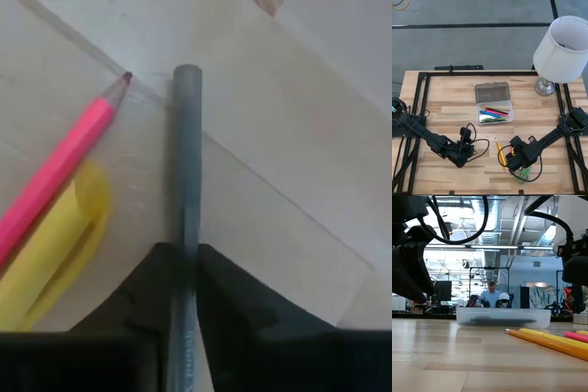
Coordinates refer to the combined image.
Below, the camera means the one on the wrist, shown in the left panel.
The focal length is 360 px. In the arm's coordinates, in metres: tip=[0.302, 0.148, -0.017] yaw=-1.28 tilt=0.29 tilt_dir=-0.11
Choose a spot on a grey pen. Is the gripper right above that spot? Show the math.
Grey pen: at (185, 164)
Where the gripper would land: (179, 258)
Error right in the image ≈ 0.000 m
Error up in the image ≈ 0.029 m
Image right, in the arm's axes = (cos(yaw), sin(yaw)) = (cos(-1.28), sin(-1.28)) = (0.287, -0.958)
Image up, in the arm's axes = (-sin(yaw), cos(yaw)) = (0.958, 0.287)
Move = error right · image right + error up · image up = 0.000 · (0.287, -0.958) + 0.029 · (0.958, 0.287) = (0.028, 0.008) m
New position = tip + move = (0.302, 0.148) + (0.028, 0.008) = (0.330, 0.156) m
Distance to move = √(0.028² + 0.008²) = 0.029 m
Lined up (within 0.02 m)? 0.029 ≥ 0.02, so no
